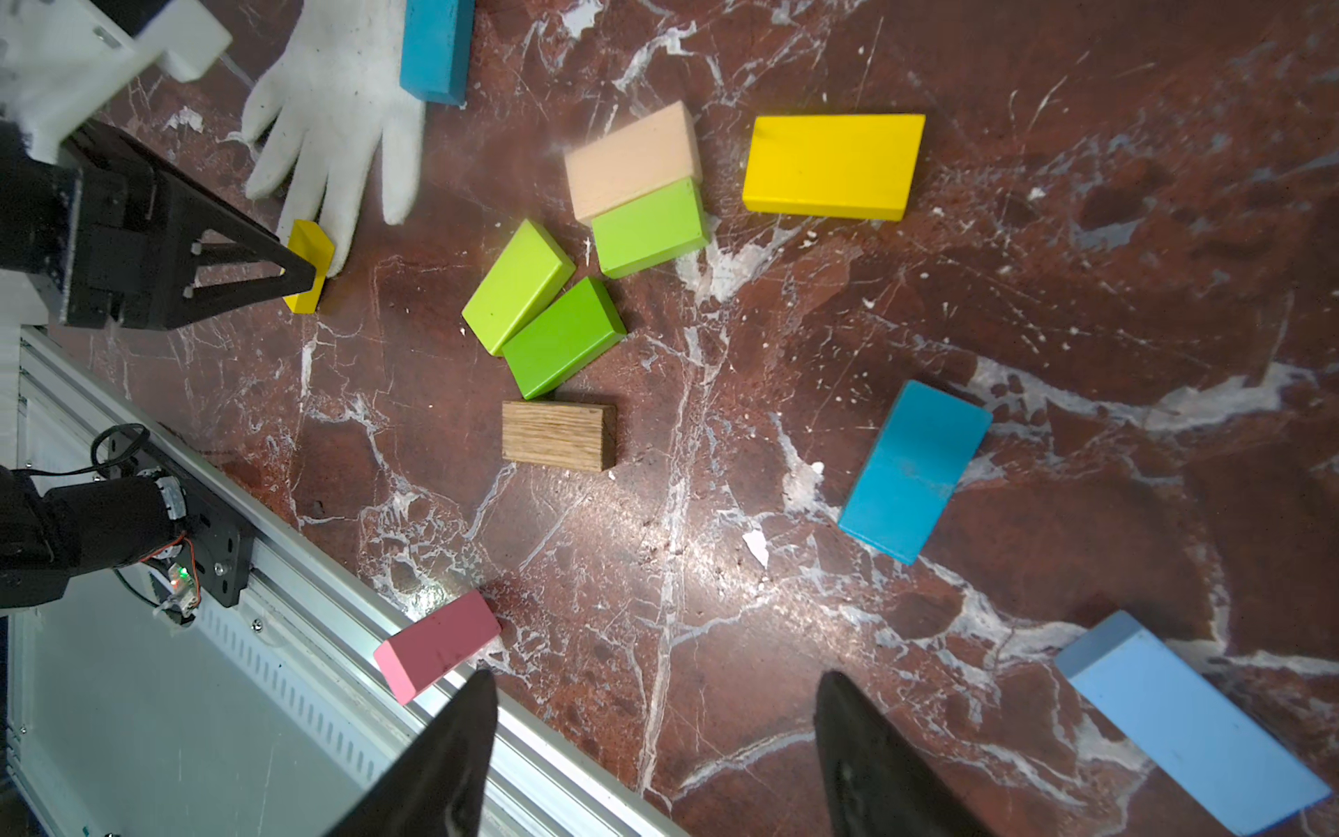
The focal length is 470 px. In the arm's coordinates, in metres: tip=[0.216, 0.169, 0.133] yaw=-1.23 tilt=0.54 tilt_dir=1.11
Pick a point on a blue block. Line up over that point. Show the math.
Blue block: pixel (915, 472)
Spot straight below the gripper: (768, 518)
Gap right in the picture ~ 0.056 m
Gap up in the picture ~ 0.026 m
Picture right, in the arm's axes = (cos(yaw), sin(yaw)) = (cos(-1.23), sin(-1.23)) = (0.334, -0.942)
Picture up, in the arm's axes = (-sin(yaw), cos(yaw)) = (0.942, 0.334)
Move = gap right * picture right + gap up * picture up = 0.056 * (0.334, -0.942) + 0.026 * (0.942, 0.334) = (0.043, -0.044) m
Goal = tip + move = (0.216, 0.169) + (0.043, -0.044) = (0.259, 0.125) m
Distance to move = sqrt(0.043**2 + (-0.044)**2) = 0.062 m
Lined up before the move (within 0.02 m)? 0.062 >= 0.02, so no
